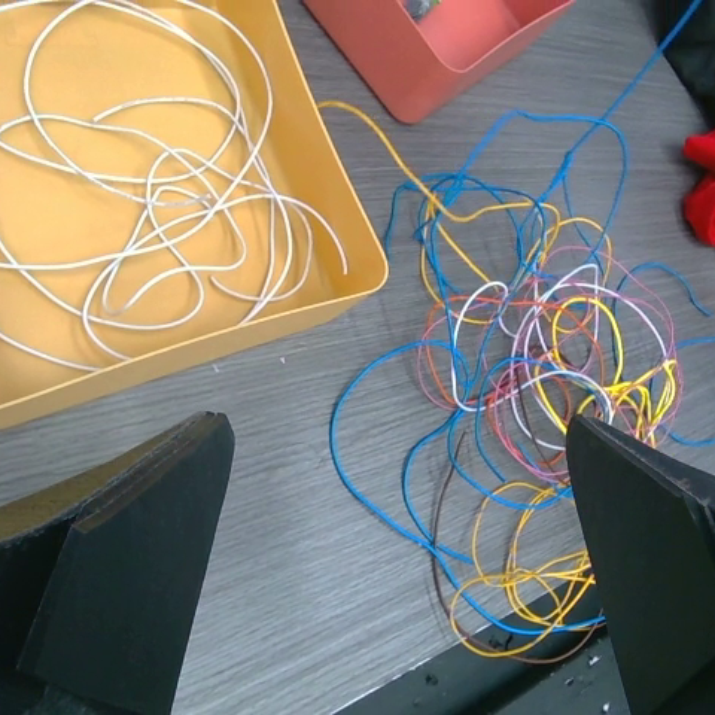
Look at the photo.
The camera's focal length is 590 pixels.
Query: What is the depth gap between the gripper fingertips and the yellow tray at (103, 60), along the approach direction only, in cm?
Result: 21.8 centimeters
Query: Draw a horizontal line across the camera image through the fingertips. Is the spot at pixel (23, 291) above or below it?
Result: above
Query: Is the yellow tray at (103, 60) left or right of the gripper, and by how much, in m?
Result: left 0.148 meters
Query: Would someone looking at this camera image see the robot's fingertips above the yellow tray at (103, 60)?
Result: no
